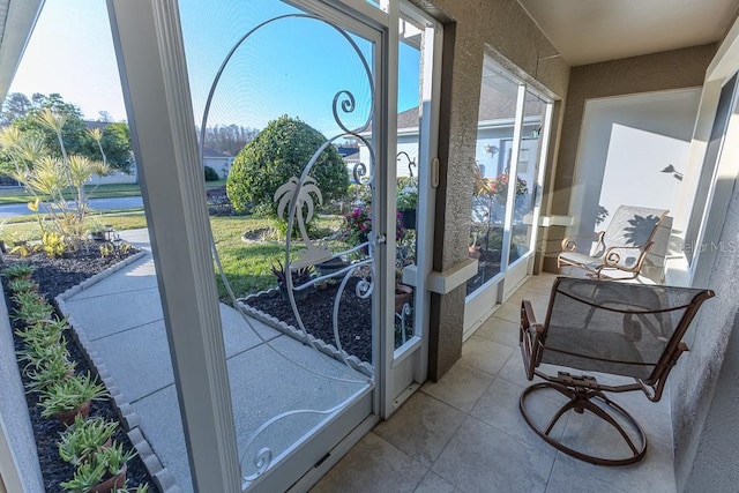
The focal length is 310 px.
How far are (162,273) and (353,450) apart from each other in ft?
4.37

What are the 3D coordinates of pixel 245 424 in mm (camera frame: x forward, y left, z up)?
(1183, 472, -675)

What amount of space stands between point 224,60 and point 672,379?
303 cm

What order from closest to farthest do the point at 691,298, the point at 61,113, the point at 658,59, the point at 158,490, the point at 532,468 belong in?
the point at 61,113, the point at 158,490, the point at 691,298, the point at 532,468, the point at 658,59

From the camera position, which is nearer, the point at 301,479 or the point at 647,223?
the point at 301,479

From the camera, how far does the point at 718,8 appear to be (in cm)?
235

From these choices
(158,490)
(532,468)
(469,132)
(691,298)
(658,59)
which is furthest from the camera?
(658,59)

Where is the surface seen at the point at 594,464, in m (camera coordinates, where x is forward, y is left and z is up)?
(1.53, -1.10, -1.07)

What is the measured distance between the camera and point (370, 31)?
51.9 inches

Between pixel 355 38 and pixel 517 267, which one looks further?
pixel 517 267

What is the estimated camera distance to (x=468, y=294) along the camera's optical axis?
277cm

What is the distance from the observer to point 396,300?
1961 mm

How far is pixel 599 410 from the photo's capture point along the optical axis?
1.69 meters

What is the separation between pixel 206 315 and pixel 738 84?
358 centimetres

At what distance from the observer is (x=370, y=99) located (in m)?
1.39

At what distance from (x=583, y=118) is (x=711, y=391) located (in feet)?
12.0

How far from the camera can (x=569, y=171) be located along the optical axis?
13.1ft

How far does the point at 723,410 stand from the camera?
3.64 ft

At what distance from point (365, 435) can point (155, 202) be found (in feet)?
5.09

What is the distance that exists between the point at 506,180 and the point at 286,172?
2683 mm

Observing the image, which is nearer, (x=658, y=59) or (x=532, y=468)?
(x=532, y=468)

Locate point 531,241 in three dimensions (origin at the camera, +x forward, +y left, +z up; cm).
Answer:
(409, -213, 6)

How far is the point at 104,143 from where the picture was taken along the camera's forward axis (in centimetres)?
75
